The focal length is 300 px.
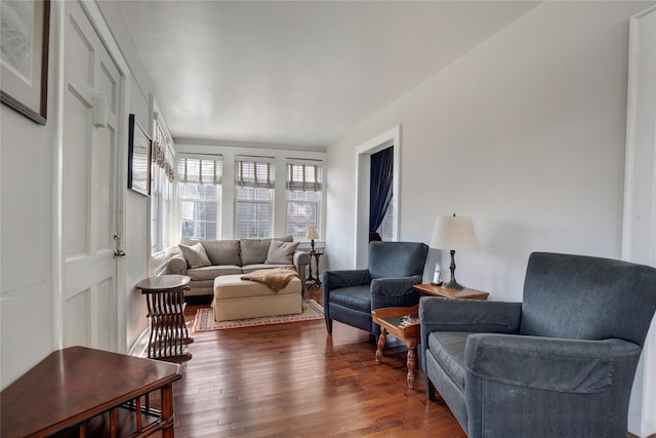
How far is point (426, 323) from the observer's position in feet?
6.28

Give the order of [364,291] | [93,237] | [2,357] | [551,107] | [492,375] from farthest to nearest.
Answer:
1. [364,291]
2. [551,107]
3. [93,237]
4. [492,375]
5. [2,357]

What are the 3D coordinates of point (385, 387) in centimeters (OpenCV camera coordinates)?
(41, 120, 217)

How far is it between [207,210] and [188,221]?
1.28 ft

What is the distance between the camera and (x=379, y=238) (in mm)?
5082

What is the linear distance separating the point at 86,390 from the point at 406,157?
11.1 ft

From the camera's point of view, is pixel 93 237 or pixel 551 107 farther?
pixel 551 107

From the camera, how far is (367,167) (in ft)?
15.7

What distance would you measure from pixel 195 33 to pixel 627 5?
9.15 feet

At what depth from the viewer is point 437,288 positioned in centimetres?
257

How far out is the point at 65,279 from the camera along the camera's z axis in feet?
4.30

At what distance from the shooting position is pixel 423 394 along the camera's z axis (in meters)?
2.09

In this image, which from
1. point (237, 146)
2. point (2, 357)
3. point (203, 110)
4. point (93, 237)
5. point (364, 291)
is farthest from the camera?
point (237, 146)

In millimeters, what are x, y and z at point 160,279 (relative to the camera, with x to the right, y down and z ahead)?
(-1560, 563, 2824)

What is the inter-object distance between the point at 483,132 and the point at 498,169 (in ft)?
1.22

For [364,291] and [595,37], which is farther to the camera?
[364,291]

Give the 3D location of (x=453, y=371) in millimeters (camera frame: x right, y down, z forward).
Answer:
(642, 781, 1552)

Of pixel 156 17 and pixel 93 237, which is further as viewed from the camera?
pixel 156 17

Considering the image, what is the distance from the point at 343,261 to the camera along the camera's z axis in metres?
5.25

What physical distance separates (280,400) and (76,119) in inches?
78.1

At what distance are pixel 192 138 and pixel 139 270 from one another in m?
3.61

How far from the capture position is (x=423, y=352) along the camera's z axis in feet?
6.47

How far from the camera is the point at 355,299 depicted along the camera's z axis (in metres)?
2.89
